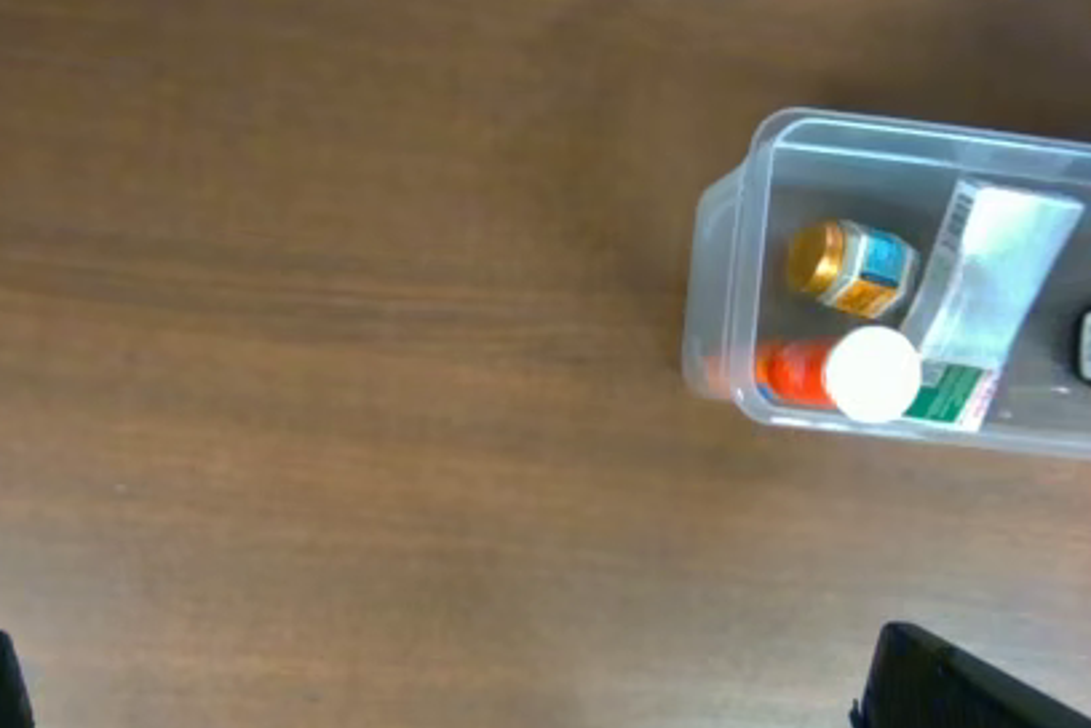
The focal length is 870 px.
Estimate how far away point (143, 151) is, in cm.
43.4
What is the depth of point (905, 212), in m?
0.464
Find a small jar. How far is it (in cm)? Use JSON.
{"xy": [854, 260], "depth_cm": 41.5}
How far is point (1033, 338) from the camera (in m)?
0.471
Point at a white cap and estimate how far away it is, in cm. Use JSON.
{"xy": [870, 376], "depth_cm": 31.8}
